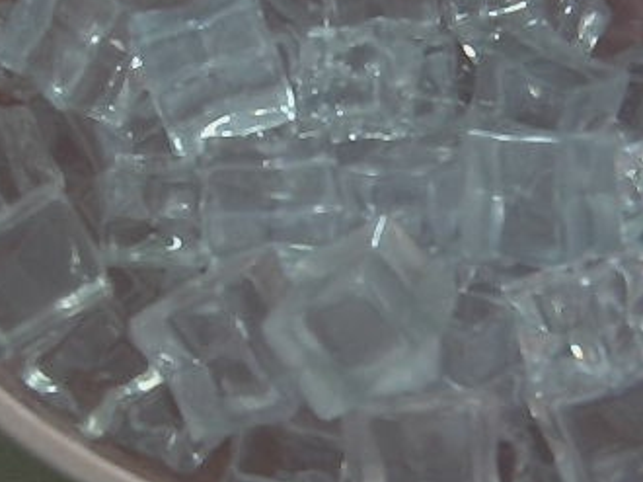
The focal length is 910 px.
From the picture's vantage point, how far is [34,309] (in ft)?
0.499

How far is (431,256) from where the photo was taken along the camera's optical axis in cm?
16.0

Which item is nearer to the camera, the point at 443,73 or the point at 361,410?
the point at 361,410

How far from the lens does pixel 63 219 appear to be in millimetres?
156

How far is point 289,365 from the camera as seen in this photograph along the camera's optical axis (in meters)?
0.150

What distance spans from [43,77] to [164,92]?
0.025 metres

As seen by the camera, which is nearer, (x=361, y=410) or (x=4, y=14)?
(x=361, y=410)

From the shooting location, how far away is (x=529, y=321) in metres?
0.158

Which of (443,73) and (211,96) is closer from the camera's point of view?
(211,96)

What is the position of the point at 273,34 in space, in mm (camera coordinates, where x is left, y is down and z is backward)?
(9, -40, -172)

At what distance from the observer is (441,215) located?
0.535 ft

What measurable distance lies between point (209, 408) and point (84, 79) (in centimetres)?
6.7

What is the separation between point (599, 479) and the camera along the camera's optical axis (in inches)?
6.04

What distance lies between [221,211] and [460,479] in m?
0.061

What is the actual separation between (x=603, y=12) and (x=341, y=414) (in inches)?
4.74

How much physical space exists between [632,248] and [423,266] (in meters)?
0.036

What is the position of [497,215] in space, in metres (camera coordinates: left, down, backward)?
(-0.031, -0.005, -0.162)

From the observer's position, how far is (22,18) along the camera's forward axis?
0.173m

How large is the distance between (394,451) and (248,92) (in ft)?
0.225

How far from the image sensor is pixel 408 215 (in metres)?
0.163

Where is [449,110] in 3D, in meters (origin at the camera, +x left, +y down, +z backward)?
(-0.025, -0.026, -0.181)
